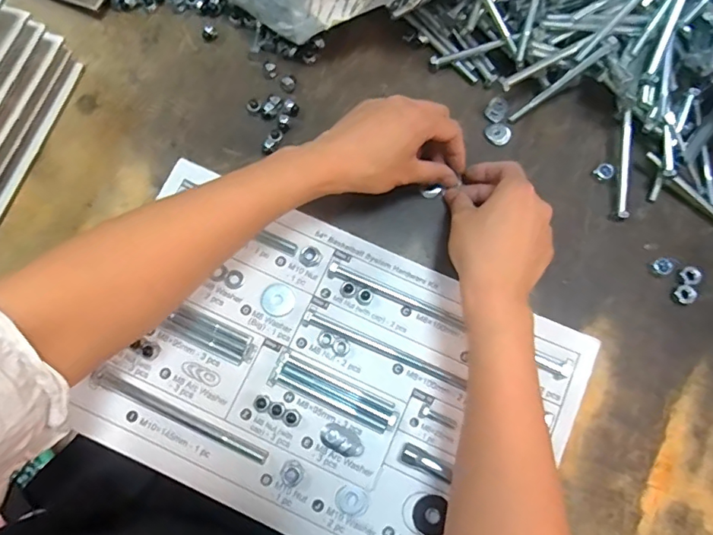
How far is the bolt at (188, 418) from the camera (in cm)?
40.5
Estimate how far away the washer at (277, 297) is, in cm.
43.6
